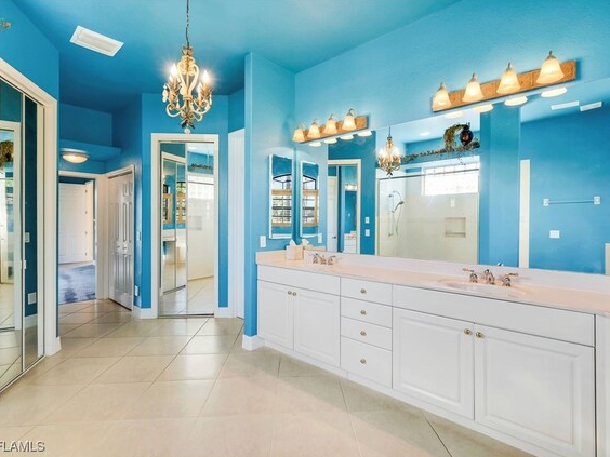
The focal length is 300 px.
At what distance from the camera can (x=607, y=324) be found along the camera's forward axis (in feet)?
4.40

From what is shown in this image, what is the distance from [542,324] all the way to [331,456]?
4.40 ft

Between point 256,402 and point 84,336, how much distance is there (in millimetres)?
2517

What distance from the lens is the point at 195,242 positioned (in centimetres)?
620

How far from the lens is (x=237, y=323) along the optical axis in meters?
3.88

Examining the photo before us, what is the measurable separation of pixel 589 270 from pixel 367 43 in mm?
2583

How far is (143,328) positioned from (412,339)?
3248 millimetres

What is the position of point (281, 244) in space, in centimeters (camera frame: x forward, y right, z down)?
(335, -25, 18)

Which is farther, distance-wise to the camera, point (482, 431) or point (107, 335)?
point (107, 335)

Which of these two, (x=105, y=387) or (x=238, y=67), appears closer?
(x=105, y=387)

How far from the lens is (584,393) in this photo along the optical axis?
4.60 feet

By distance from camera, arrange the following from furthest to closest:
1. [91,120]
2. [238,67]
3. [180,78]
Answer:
[91,120] → [238,67] → [180,78]

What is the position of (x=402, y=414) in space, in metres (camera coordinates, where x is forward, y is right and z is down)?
(1.99, 0.66, 1.26)

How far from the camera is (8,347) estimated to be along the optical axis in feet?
8.43

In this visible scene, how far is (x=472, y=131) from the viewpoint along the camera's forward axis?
224 cm

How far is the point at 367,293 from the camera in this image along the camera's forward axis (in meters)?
2.24

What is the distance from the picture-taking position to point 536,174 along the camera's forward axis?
194 centimetres

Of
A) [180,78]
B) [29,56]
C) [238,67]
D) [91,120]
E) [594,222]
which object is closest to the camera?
[594,222]

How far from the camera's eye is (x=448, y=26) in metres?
2.35

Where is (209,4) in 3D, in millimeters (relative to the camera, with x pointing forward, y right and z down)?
(2406, -758, -1785)

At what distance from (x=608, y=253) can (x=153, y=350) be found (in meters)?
3.78

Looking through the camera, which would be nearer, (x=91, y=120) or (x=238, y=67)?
(x=238, y=67)

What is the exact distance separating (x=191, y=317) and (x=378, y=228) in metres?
2.90
